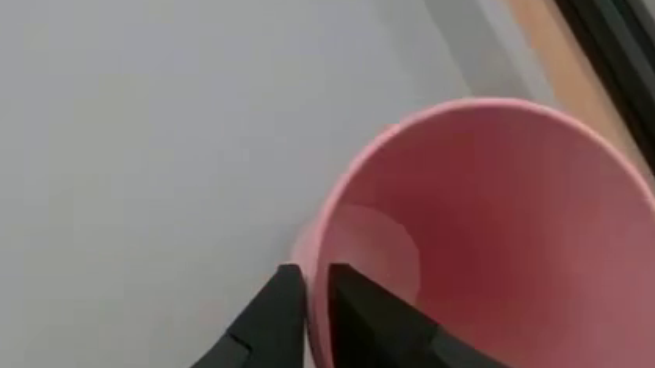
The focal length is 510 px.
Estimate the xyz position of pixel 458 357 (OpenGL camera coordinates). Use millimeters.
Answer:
(17, -23, -69)

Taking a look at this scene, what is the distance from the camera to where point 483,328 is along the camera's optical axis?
14.9cm

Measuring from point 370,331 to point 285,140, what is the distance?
15.0 centimetres

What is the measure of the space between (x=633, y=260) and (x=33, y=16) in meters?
0.237

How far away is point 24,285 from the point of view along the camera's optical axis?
0.194 m

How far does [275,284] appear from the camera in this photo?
3.75 inches

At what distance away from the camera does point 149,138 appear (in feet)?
0.700

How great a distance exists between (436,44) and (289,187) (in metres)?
0.092

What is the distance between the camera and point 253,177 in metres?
0.216

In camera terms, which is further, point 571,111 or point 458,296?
point 571,111

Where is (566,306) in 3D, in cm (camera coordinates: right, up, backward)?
(5.7, -2.9, -12.8)

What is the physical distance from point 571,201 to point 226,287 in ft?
0.438

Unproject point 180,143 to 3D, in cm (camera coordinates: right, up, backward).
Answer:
(-6.3, 1.7, -21.5)

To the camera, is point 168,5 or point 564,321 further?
point 168,5

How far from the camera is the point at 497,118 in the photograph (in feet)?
0.368

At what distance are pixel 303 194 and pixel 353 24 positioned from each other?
82 millimetres

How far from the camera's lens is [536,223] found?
132mm

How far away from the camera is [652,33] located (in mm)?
235

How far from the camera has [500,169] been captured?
129mm

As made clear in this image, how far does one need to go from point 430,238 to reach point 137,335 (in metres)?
0.121

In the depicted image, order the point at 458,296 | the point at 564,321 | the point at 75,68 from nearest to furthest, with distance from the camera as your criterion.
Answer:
1. the point at 564,321
2. the point at 458,296
3. the point at 75,68

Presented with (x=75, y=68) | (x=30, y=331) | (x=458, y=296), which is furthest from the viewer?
(x=75, y=68)

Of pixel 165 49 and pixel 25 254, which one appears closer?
pixel 25 254
